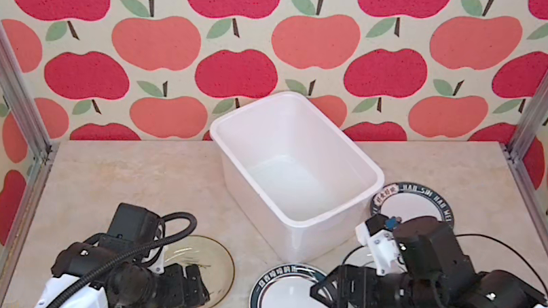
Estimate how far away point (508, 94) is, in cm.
116.2
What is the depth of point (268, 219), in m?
0.893
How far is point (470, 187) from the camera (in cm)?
115.4
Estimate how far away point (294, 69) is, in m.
1.116
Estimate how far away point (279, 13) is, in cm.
101.6
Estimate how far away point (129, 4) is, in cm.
99.5
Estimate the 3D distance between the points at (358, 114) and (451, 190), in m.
0.280
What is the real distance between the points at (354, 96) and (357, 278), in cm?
61.6
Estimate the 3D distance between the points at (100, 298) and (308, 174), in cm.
70.2
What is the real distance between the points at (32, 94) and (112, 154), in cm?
22.4
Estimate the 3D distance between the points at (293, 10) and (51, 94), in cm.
58.2
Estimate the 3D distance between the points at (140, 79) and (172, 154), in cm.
19.5
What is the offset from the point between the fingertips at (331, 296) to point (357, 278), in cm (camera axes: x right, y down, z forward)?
2.2, -4.2, -8.3
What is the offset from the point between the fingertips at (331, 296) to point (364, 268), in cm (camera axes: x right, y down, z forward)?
2.9, -5.8, -9.4
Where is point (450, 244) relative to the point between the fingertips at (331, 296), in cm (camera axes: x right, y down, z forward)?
11.1, -9.8, -17.8
